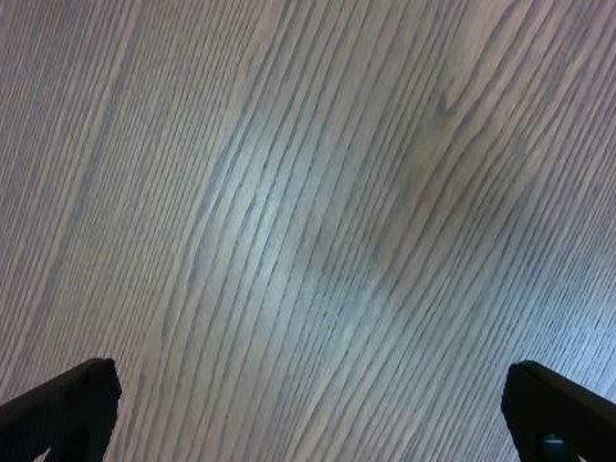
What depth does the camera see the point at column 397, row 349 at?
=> ~27.5 cm
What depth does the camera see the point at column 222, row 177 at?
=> ~27.9 cm
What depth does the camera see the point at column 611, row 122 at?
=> ~24.8 cm
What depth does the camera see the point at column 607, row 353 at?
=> ~26.0 cm
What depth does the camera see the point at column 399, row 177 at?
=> ~26.6 cm
